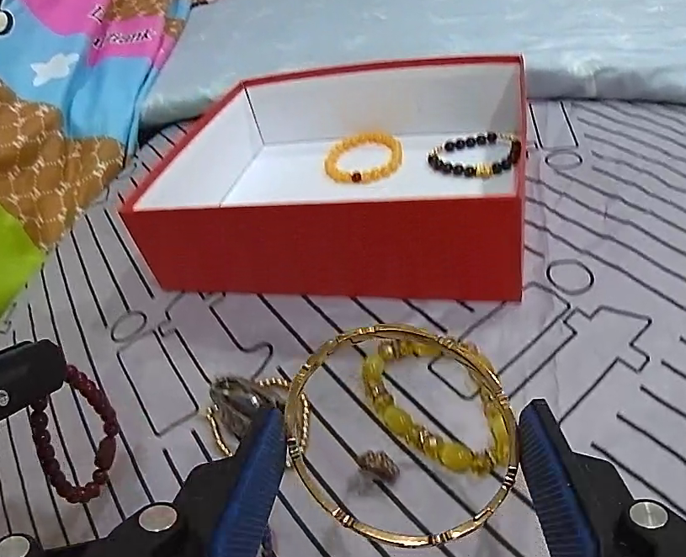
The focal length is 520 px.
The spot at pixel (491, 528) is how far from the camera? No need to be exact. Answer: 18 centimeters
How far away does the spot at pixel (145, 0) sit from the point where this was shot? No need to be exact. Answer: 69 centimeters
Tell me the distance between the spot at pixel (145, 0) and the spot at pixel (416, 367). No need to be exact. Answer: 74 centimeters
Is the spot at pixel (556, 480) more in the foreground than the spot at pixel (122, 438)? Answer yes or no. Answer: Yes
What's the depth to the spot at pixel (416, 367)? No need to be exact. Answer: 24 centimeters
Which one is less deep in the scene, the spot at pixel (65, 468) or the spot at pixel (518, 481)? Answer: The spot at pixel (518, 481)
